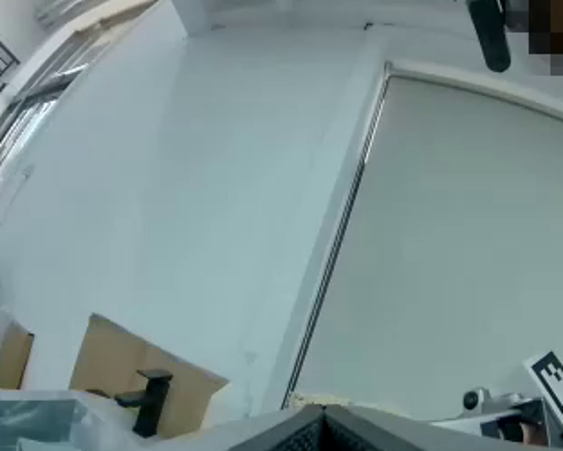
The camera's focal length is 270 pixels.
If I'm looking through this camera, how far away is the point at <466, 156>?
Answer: Around 1.062 metres
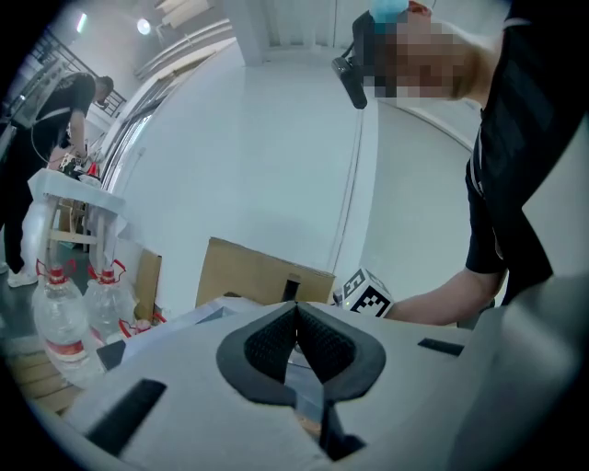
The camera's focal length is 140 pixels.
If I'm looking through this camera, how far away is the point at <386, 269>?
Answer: Around 0.731 metres
